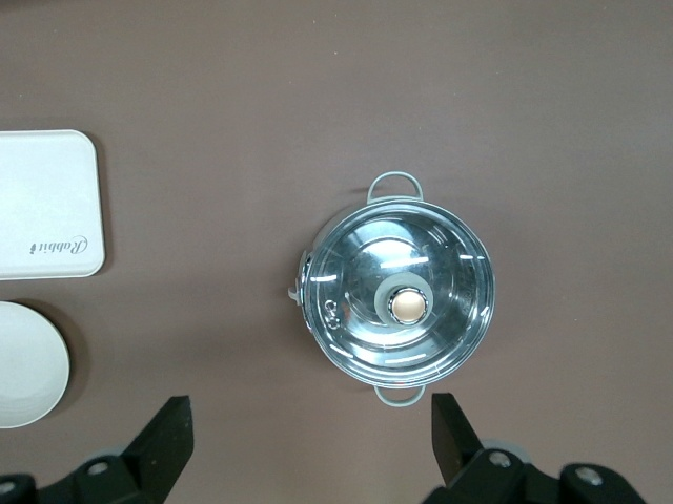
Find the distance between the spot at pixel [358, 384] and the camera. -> About 26.0 inches.
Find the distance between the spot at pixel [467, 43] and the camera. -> About 24.0 inches.
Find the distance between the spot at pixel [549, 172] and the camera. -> About 25.0 inches.
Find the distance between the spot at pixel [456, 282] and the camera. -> About 22.4 inches.
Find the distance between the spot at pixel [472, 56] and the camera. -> About 24.1 inches.
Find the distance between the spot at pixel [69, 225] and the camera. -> About 24.2 inches.
